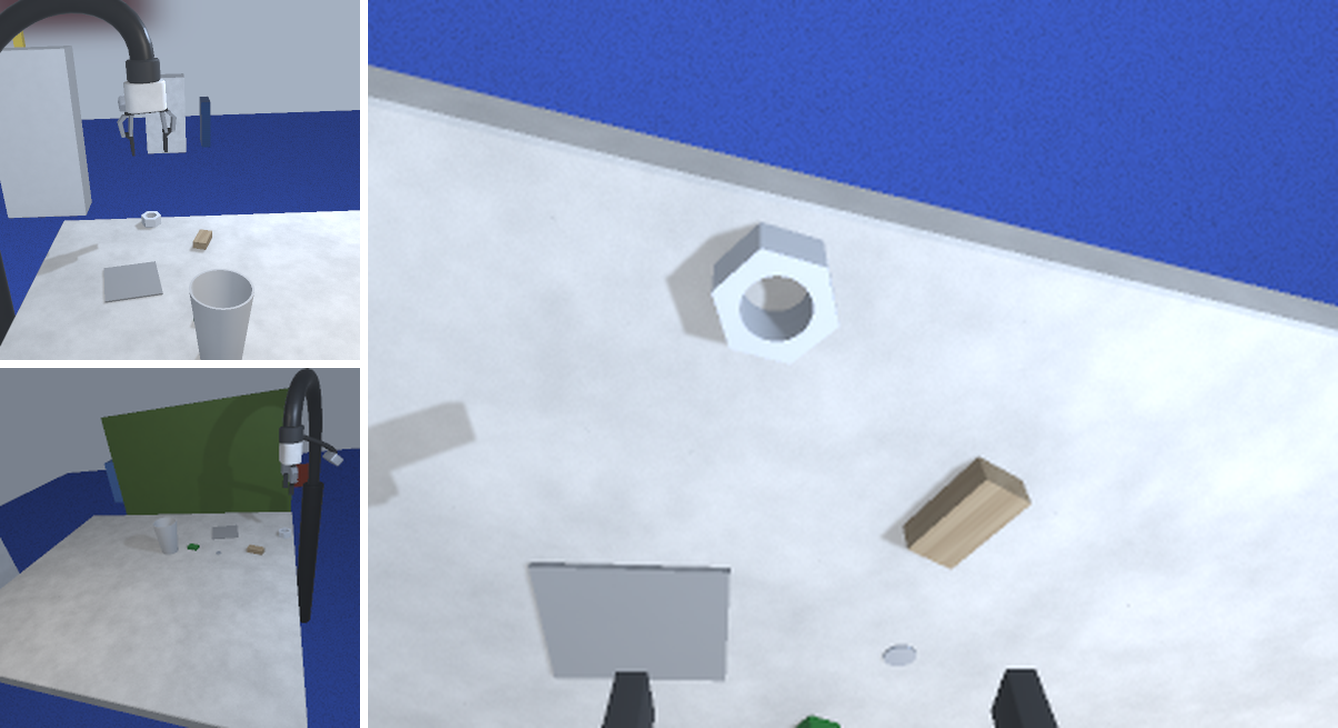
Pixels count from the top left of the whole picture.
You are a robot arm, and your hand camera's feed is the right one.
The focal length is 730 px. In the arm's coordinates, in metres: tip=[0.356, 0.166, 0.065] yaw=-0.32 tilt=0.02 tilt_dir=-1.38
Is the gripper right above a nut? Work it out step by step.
Nut: at (769, 325)
Where the gripper would land: (793, 269)
Gap right in the picture ≈ -0.009 m
Gap up in the picture ≈ -0.017 m
Picture right, in the arm's axes = (cos(yaw), sin(yaw)) = (cos(-0.32), sin(-0.32)) = (0.949, -0.315)
Picture up, in the arm's axes = (-sin(yaw), cos(yaw)) = (0.315, 0.949)
Move = gap right · picture right + gap up · picture up = -0.009 · (0.949, -0.315) + (-0.017) · (0.315, 0.949) = (-0.014, -0.013) m
New position = tip + move = (0.356, 0.166) + (-0.014, -0.013) = (0.342, 0.153) m
Distance to move = √((-0.014)² + (-0.013)²) = 0.019 m
Lined up (within 0.02 m)? 0.019 < 0.02, so yes
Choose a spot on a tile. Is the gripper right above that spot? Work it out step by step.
Tile: at (633, 619)
Where the gripper would land: (793, 269)
Gap right in the picture ≈ -0.078 m
Gap up in the picture ≈ -0.197 m
Picture right, in the arm's axes = (cos(yaw), sin(yaw)) = (cos(-0.32), sin(-0.32)) = (0.949, -0.315)
Picture up, in the arm's axes = (-sin(yaw), cos(yaw)) = (0.315, 0.949)
Move = gap right · picture right + gap up · picture up = -0.078 · (0.949, -0.315) + (-0.197) · (0.315, 0.949) = (-0.136, -0.162) m
New position = tip + move = (0.356, 0.166) + (-0.136, -0.162) = (0.220, 0.004) m
Distance to move = √((-0.136)² + (-0.162)²) = 0.212 m
Lined up (within 0.02 m)? 0.212 ≥ 0.02, so no
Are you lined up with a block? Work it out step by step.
Block: at (965, 512)
Where the gripper would land: (793, 269)
Gap right in the picture ≈ 0.077 m
Gap up in the picture ≈ -0.107 m
Picture right, in the arm's axes = (cos(yaw), sin(yaw)) = (cos(-0.32), sin(-0.32)) = (0.949, -0.315)
Picture up, in the arm's axes = (-sin(yaw), cos(yaw)) = (0.315, 0.949)
Move = gap right · picture right + gap up · picture up = 0.077 · (0.949, -0.315) + (-0.107) · (0.315, 0.949) = (0.039, -0.126) m
New position = tip + move = (0.356, 0.166) + (0.039, -0.126) = (0.395, 0.040) m
Distance to move = √(0.039² + (-0.126)²) = 0.132 m
Lined up (within 0.02 m)? 0.132 ≥ 0.02, so no
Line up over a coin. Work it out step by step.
Coin: at (901, 655)
Where the gripper would land: (793, 269)
Gap right in the picture ≈ 0.066 m
Gap up in the picture ≈ -0.235 m
Picture right, in the arm's axes = (cos(yaw), sin(yaw)) = (cos(-0.32), sin(-0.32)) = (0.949, -0.315)
Picture up, in the arm's axes = (-sin(yaw), cos(yaw)) = (0.315, 0.949)
Move = gap right · picture right + gap up · picture up = 0.066 · (0.949, -0.315) + (-0.235) · (0.315, 0.949) = (-0.011, -0.244) m
New position = tip + move = (0.356, 0.166) + (-0.011, -0.244) = (0.345, -0.078) m
Distance to move = √((-0.011)² + (-0.244)²) = 0.244 m
Lined up to begin with (within 0.02 m)? 0.244 ≥ 0.02, so no
